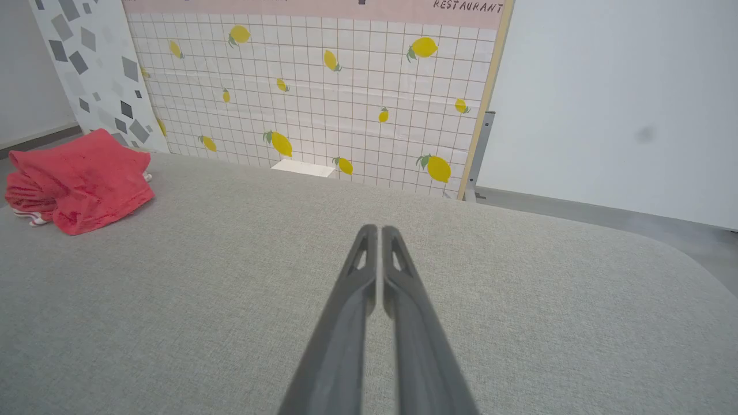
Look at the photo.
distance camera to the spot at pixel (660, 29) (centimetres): 75
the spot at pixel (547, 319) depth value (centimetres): 27
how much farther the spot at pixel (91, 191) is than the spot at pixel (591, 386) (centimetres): 12
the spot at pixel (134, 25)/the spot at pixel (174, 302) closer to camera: spot at pixel (174, 302)
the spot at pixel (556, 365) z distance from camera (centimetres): 24
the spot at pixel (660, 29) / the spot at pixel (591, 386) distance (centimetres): 105
